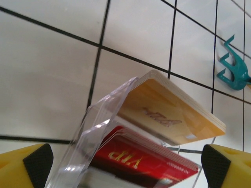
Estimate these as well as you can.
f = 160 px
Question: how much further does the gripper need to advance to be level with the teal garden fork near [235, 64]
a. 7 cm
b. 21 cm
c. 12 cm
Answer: b

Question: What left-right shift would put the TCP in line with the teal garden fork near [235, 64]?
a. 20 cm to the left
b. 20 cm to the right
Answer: b

